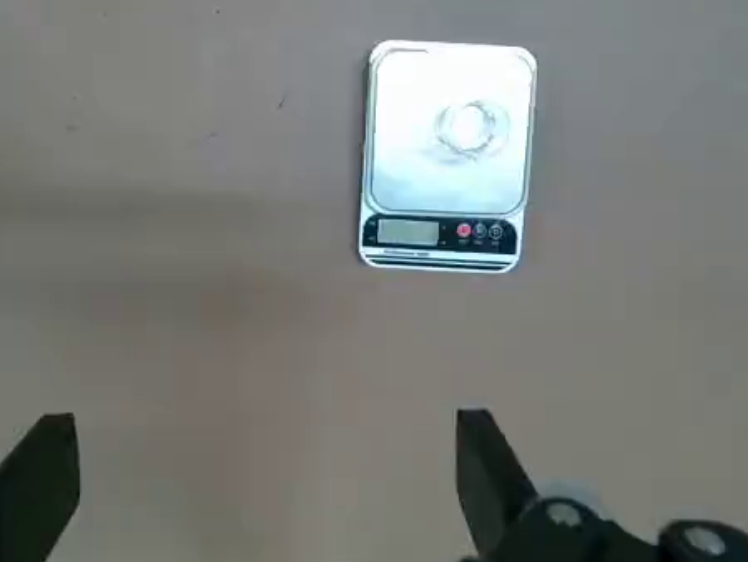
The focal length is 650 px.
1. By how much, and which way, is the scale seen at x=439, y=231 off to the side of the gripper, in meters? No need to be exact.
0.13 to the right
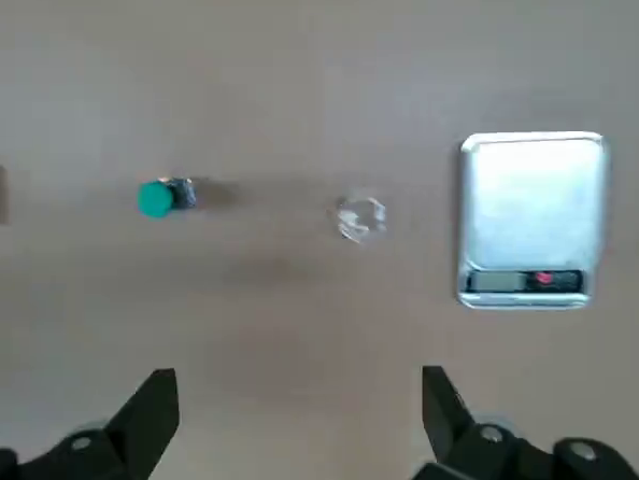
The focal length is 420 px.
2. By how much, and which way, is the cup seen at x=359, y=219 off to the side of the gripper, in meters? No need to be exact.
0.05 to the right
